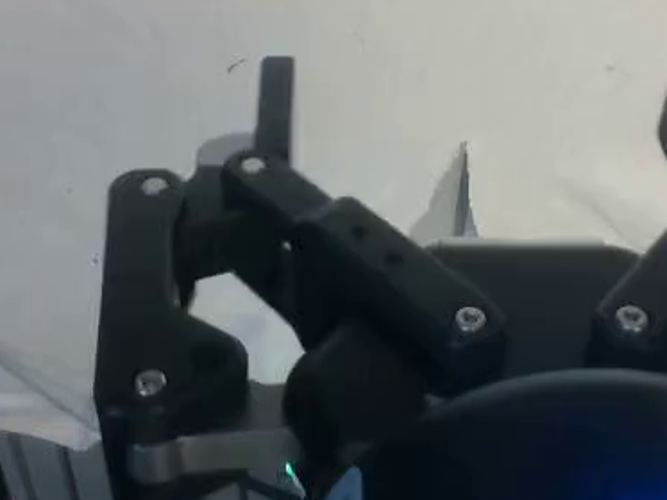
**Question:** In this picture, how far from the camera is the surface at (61, 29)?
**Answer:** Roughly 63.1 cm

**Question:** How far away from the viewer does the surface at (406, 108) sit?
**Answer:** Roughly 66.7 cm

**Question:** From where this photo was taken, how far away is the surface at (20, 52)?
**Answer:** Roughly 64.6 cm

**Question:** How far apart, point to point, are the surface at (20, 52) and the surface at (135, 72)?
**Answer:** Roughly 6.7 cm

**Question:** Compared with the surface at (628, 43), is the surface at (247, 311) closer to the camera?
**Answer:** No

**Question:** Can you tell how far the surface at (135, 72) is from the camera?
**Answer:** Roughly 65.3 cm

**Question:** What distance separates the surface at (338, 165) from the camera?
**Answer:** Roughly 70.7 cm

